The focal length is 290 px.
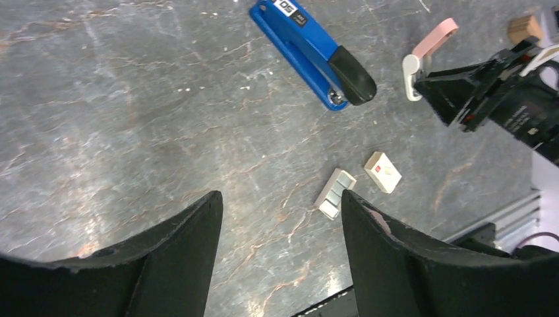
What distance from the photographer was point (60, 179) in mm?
231

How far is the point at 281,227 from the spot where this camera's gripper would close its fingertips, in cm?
19.8

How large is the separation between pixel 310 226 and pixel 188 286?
274mm

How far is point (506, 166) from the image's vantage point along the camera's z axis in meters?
0.572

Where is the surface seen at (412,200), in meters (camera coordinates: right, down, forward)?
(0.201, 0.064, 0.445)

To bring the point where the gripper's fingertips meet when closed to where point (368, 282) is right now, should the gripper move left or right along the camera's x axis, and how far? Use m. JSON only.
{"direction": "right", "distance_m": 0.032}

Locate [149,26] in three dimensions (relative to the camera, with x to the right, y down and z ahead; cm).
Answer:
(-11.7, -11.6, 24.7)

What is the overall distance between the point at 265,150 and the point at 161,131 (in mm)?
109

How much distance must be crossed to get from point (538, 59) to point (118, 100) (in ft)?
1.278

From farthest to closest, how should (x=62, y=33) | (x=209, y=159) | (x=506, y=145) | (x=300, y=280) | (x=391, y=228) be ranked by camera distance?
1. (x=506, y=145)
2. (x=300, y=280)
3. (x=209, y=159)
4. (x=62, y=33)
5. (x=391, y=228)

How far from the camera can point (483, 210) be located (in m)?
0.551

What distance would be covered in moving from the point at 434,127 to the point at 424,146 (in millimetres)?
38

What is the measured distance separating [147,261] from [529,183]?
80.8 centimetres

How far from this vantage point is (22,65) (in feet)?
0.695

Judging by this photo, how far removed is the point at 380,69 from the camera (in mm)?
378

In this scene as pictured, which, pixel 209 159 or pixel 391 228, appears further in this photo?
pixel 209 159

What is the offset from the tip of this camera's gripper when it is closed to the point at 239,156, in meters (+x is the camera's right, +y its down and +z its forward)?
(-0.045, -0.021, 0.152)

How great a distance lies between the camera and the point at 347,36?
34.7cm

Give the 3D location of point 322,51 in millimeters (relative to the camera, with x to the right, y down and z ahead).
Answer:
(37, -104, 277)

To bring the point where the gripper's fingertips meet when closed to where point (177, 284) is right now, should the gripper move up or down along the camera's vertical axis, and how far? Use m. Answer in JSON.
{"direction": "down", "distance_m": 0.019}

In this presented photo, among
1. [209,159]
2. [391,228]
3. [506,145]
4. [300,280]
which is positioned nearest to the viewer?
[391,228]

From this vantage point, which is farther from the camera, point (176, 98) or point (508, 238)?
point (508, 238)

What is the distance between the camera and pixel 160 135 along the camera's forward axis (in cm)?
26.3

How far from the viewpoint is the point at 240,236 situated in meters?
0.314

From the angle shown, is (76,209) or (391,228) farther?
(76,209)

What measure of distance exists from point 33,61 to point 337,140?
0.983 feet

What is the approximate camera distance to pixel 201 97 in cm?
27.6
